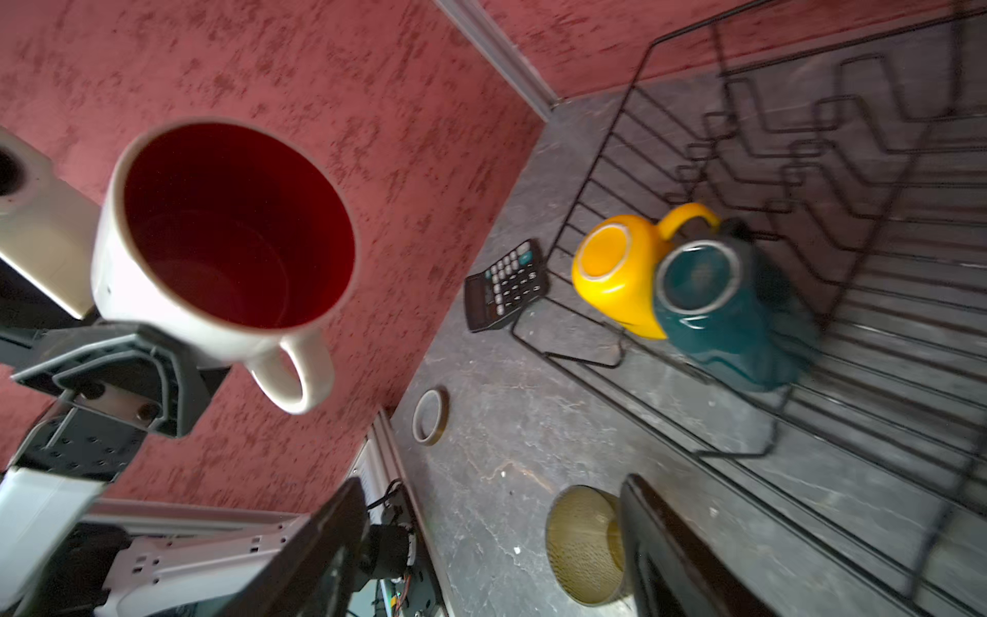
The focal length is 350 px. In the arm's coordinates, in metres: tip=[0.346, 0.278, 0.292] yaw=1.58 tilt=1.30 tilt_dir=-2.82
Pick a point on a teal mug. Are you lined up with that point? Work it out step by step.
Teal mug: pixel (731, 313)
Spot straight below the gripper: (781, 557)
Offset right in the image: about 0.057 m (as if seen from straight overhead; perspective puts the point's pixel left of the landing spot)
Offset up in the image: about 0.095 m
Image right, in the arm's axes = (cos(yaw), sin(yaw)) = (cos(1.58), sin(1.58)) = (-0.009, 1.000)
Image up, in the arm's axes = (-sin(yaw), cos(yaw)) = (-1.000, -0.009)
Move = offset right * image right + offset up * image up = 0.057 * (-0.009, 1.000) + 0.095 * (-1.000, -0.009) = (-0.096, 0.056) m
Goal = tip + move = (0.346, 0.278) + (-0.096, 0.056) = (0.250, 0.334) m
Length of the move = sqrt((-0.096)^2 + 0.056^2) = 0.111 m
Lined up (within 0.02 m)? 0.111 >= 0.02, so no
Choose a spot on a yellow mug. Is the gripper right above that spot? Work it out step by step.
Yellow mug: pixel (622, 251)
Spot straight below the gripper: (781, 557)
Offset right in the image: about 0.011 m (as if seen from straight overhead; perspective puts the point's pixel left of the landing spot)
Offset up in the image: about 0.183 m
Image right, in the arm's axes = (cos(yaw), sin(yaw)) = (cos(1.58), sin(1.58)) = (-0.009, 1.000)
Image up, in the arm's axes = (-sin(yaw), cos(yaw)) = (-1.000, -0.009)
Move = offset right * image right + offset up * image up = 0.011 * (-0.009, 1.000) + 0.183 * (-1.000, -0.009) = (-0.183, 0.009) m
Goal = tip + move = (0.346, 0.278) + (-0.183, 0.009) = (0.163, 0.287) m
Length of the move = sqrt((-0.183)^2 + 0.009^2) = 0.183 m
Lined up (within 0.02 m)? 0.183 >= 0.02, so no
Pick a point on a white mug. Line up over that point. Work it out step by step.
White mug: pixel (203, 170)
Spot straight below the gripper: (781, 557)
Offset right in the image: about -0.067 m
Offset up in the image: about 0.119 m
Image right, in the arm's axes = (cos(yaw), sin(yaw)) = (cos(1.58), sin(1.58)) = (-0.009, 1.000)
Image up, in the arm's axes = (-sin(yaw), cos(yaw)) = (-1.000, -0.009)
Move = offset right * image right + offset up * image up = -0.067 * (-0.009, 1.000) + 0.119 * (-1.000, -0.009) = (-0.118, -0.068) m
Goal = tip + move = (0.346, 0.278) + (-0.118, -0.068) = (0.228, 0.210) m
Length of the move = sqrt((-0.118)^2 + (-0.068)^2) = 0.136 m
Lined up to begin with (within 0.02 m)? 0.136 >= 0.02, so no
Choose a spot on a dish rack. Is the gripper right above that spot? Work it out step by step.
Dish rack: pixel (830, 140)
Spot straight below the gripper: (781, 557)
Offset right in the image: about 0.173 m
Offset up in the image: about 0.272 m
Image right, in the arm's axes = (cos(yaw), sin(yaw)) = (cos(1.58), sin(1.58)) = (-0.009, 1.000)
Image up, in the arm's axes = (-sin(yaw), cos(yaw)) = (-1.000, -0.009)
Move = offset right * image right + offset up * image up = 0.173 * (-0.009, 1.000) + 0.272 * (-1.000, -0.009) = (-0.274, 0.171) m
Goal = tip + move = (0.346, 0.278) + (-0.274, 0.171) = (0.072, 0.449) m
Length of the move = sqrt((-0.274)^2 + 0.171^2) = 0.323 m
Lined up (within 0.02 m)? 0.323 >= 0.02, so no
